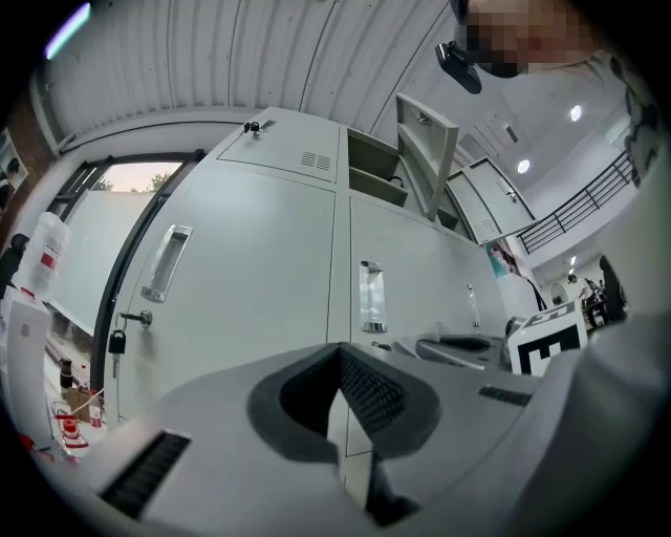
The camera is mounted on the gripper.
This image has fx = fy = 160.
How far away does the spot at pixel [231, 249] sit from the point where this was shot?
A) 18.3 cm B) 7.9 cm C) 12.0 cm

A

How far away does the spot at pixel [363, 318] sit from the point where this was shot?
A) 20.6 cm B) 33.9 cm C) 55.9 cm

A

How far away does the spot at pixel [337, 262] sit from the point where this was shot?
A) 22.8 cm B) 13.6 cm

A

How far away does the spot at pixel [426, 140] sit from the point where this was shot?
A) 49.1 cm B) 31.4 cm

B

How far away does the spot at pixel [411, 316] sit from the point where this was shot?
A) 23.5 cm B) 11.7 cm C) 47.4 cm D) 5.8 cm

A

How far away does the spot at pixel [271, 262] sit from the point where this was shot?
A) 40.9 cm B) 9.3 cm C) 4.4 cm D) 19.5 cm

D

